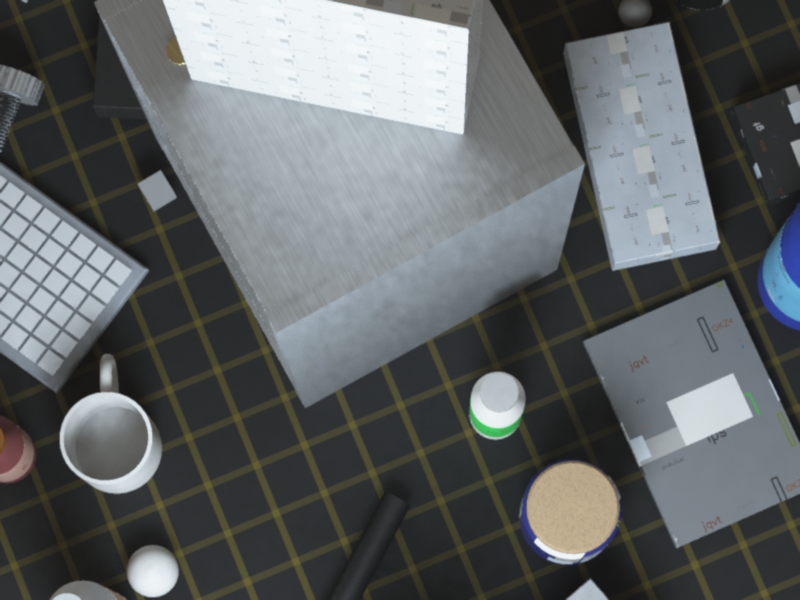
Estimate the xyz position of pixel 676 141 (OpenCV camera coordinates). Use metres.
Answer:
(0.233, -0.133, 2.329)

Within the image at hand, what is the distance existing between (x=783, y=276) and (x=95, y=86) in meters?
0.60

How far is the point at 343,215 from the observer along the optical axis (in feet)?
6.30

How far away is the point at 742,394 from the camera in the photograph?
2321mm

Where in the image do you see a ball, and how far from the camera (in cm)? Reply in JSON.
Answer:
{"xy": [635, 12], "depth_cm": 235.7}

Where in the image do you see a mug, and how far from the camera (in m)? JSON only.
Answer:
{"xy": [110, 437], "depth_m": 2.328}

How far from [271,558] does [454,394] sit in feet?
0.68

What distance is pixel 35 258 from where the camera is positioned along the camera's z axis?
2340mm

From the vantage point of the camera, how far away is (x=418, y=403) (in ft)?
7.66

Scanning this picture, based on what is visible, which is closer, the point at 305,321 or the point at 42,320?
the point at 305,321

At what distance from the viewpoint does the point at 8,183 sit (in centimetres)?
235.1

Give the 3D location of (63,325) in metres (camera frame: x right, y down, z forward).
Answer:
(-0.284, 0.022, 2.334)

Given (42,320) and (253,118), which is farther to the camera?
(42,320)

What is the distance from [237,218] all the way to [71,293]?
0.45 meters

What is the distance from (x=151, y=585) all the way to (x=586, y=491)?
1.205ft

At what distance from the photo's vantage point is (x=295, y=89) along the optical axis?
1900 millimetres

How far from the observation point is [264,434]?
2.33m

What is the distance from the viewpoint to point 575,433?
2.33 meters
